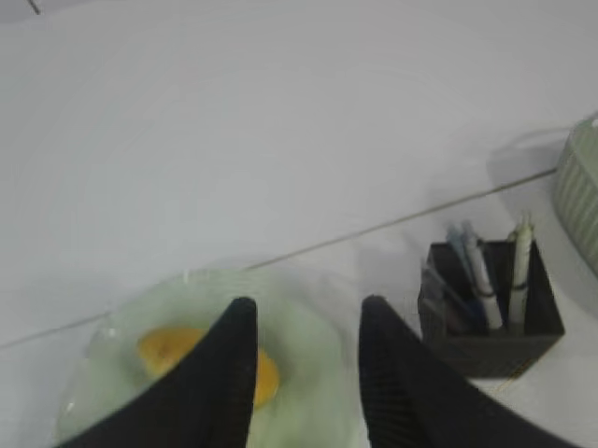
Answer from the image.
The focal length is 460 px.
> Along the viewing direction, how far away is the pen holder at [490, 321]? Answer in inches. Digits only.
12.8
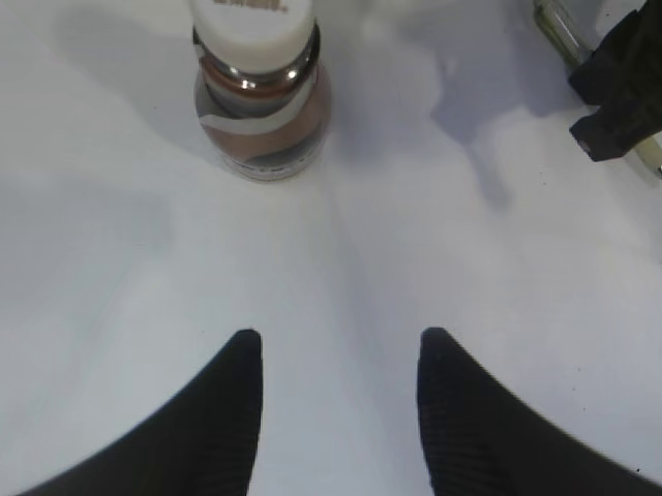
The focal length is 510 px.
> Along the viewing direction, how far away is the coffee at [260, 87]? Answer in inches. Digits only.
6.1
